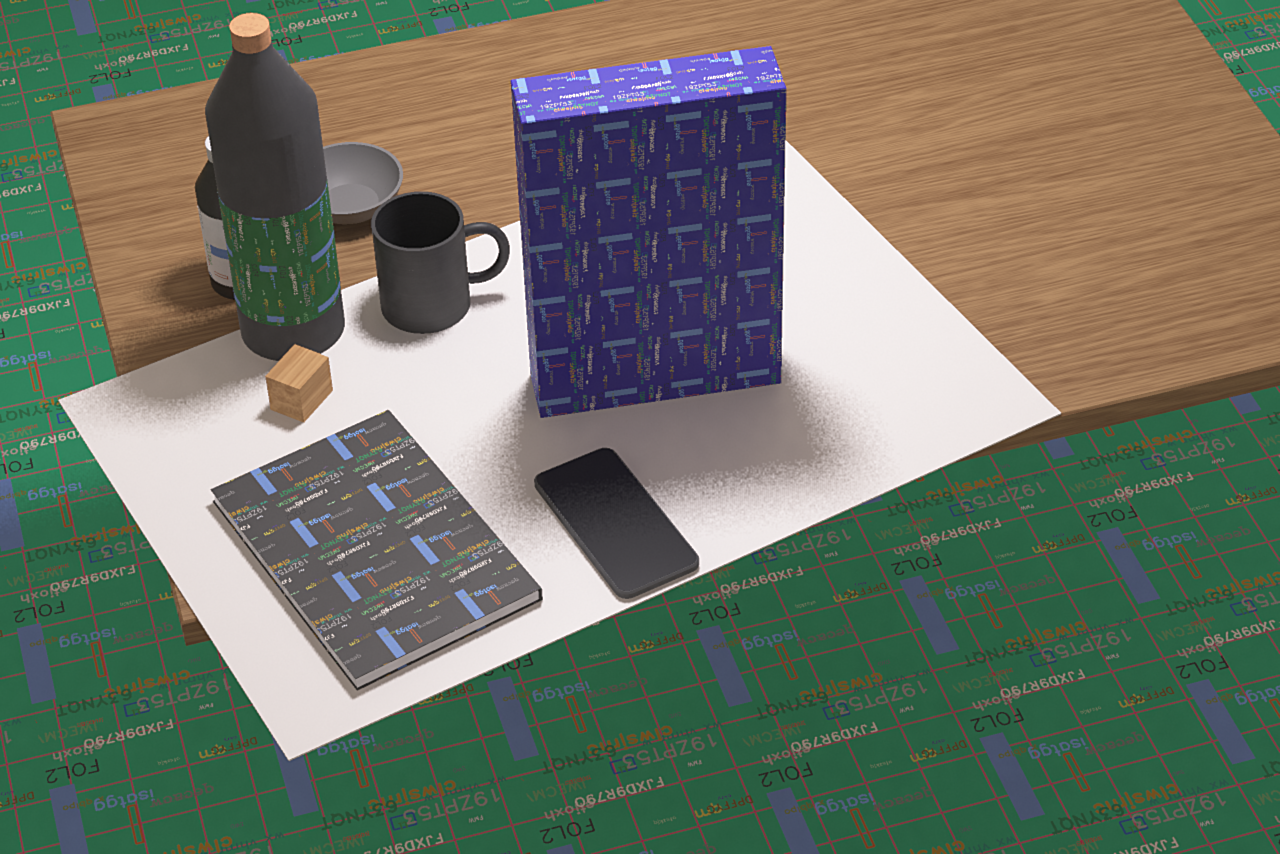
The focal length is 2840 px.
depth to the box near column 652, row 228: 7.2 ft.
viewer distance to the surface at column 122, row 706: 9.9 ft.
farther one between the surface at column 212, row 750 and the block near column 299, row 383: The surface at column 212, row 750.
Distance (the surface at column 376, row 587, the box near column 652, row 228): 1.1 ft.
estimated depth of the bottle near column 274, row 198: 7.3 ft.
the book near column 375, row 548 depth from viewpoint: 7.2 ft.
